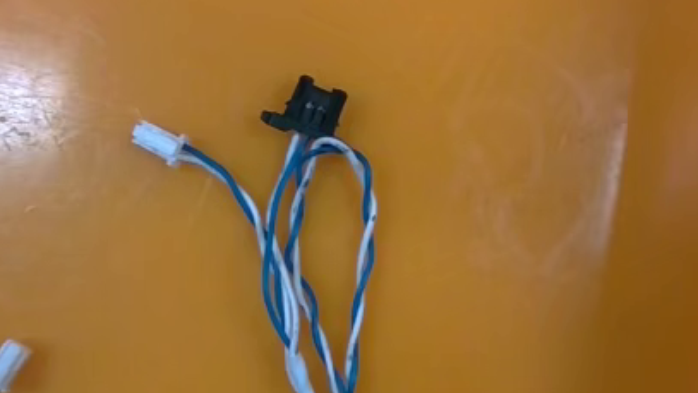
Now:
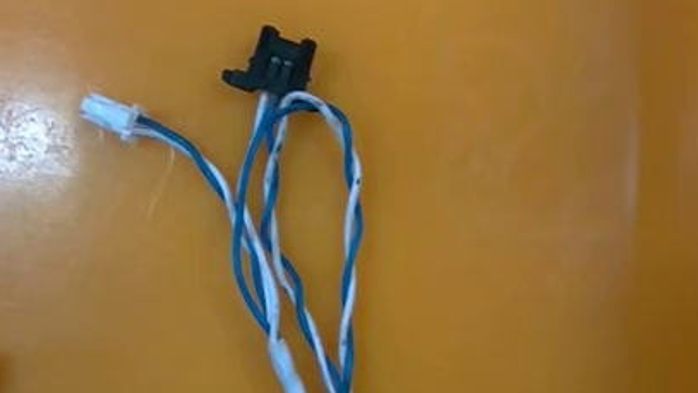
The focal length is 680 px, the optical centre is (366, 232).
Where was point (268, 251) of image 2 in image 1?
[290, 273]
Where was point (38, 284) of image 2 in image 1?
[80, 286]
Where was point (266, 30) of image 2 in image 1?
[303, 79]
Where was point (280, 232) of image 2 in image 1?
[301, 257]
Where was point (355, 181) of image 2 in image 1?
[371, 218]
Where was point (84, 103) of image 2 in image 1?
[136, 130]
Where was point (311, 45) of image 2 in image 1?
[342, 95]
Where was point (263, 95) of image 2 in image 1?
[295, 135]
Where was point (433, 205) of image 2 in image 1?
[436, 242]
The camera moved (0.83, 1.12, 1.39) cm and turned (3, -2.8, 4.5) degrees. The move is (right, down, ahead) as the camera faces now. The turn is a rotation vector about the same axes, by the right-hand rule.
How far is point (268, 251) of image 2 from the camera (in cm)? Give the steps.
In image 1: (290, 273)
Lens distortion: small
Without the rotation = (290, 273) rotated by (-3, 2.8, -4.5) degrees = (328, 313)
Shift in y = 313 − 251 = 62 px
Pixels from centre = 313 − 232 = 81 px
Depth = (focal length × move down − pixels from centre × move ahead) / shift = (680 × 1.12 − 81 × 1.39) / 62 = (761.6 − 112.59) / 62 = 649.01 / 62 = 10.5 cm
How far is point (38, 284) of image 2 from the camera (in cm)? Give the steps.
In image 1: (80, 286)
Lens distortion: small
Without the rotation = (80, 286) rotated by (-3, 2.8, -4.5) degrees = (123, 341)
Shift in x = 123 − 38 = 85 px
Pixels from centre = 123 − 366 = -243 px
Depth = (focal length × move right − pixels from centre × move ahead) / shift = (680 × 0.83 − (-243) × 1.39) / 85 = (564.4 − (-337.77)) / 85 = 902.17 / 85 = 10.6 cm
